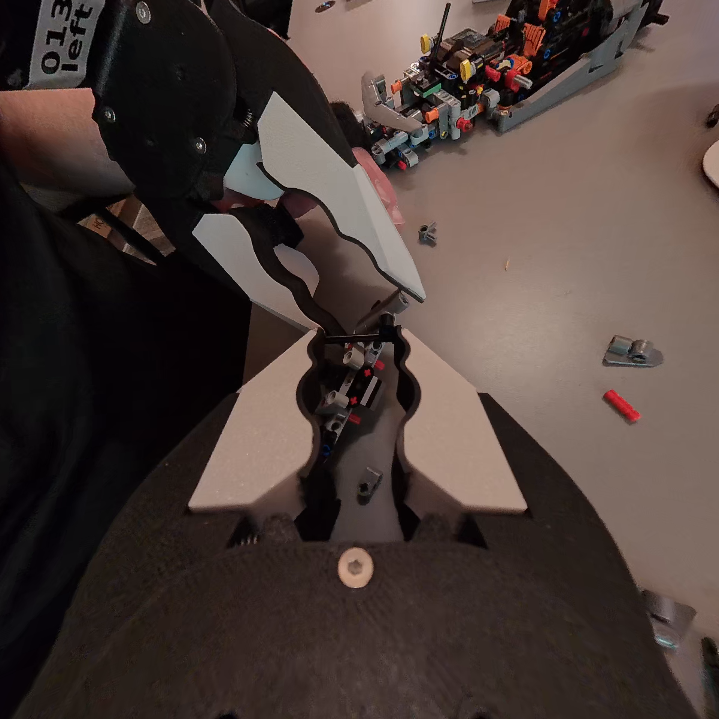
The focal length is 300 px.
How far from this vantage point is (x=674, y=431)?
13.3 centimetres

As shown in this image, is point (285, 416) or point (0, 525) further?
point (0, 525)

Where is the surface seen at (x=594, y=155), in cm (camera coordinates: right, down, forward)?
(16.2, -14.1, 20.8)

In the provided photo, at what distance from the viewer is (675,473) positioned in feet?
0.418

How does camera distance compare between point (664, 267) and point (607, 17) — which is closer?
point (664, 267)

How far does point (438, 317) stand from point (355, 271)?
0.075 meters

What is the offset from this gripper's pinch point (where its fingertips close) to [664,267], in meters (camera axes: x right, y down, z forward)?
(0.165, -0.035, 0.012)

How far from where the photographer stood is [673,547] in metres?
0.118

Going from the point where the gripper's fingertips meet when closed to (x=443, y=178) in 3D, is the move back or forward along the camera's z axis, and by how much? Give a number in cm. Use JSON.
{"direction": "forward", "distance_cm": 8.8}

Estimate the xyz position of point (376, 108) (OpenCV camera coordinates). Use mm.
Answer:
(14, -205, 246)

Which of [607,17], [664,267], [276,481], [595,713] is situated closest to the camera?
[595,713]

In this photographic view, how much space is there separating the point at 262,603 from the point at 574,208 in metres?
0.253

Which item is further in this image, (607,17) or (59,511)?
(607,17)

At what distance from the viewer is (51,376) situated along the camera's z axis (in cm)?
13.8

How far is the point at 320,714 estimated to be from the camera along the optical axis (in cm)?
3.6

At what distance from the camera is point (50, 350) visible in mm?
141

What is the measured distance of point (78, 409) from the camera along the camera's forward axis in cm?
14.4

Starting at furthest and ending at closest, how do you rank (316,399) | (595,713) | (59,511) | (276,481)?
(59,511), (316,399), (276,481), (595,713)

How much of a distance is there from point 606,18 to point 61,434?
0.417 metres

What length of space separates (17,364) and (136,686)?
0.507 feet

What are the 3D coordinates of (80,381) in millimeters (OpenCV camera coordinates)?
(-137, 11, 148)

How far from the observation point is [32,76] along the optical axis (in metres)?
0.100

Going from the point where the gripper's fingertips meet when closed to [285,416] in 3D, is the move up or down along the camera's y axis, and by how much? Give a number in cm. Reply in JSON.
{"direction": "down", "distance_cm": 3.1}

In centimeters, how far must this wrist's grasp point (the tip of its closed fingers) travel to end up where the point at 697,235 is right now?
19.4

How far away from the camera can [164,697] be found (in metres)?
0.037

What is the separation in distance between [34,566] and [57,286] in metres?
0.128
